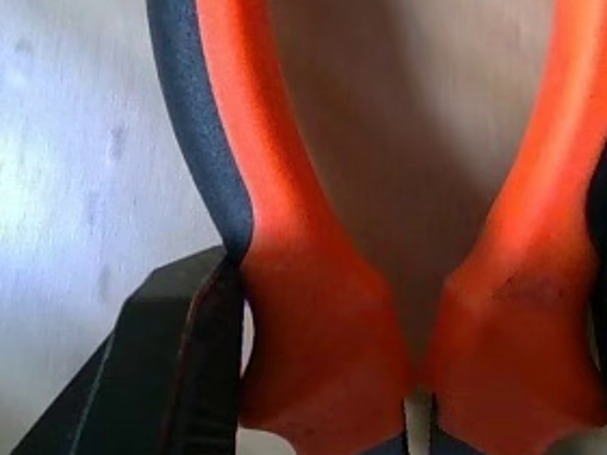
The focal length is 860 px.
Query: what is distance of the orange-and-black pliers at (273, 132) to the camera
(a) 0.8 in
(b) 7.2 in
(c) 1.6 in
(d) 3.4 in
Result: d
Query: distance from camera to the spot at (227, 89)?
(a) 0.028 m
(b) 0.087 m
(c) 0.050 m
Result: b
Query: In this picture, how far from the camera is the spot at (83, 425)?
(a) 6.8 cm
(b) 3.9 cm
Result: a
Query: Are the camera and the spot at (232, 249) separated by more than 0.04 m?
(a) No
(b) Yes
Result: b
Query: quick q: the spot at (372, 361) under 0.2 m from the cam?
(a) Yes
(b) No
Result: a
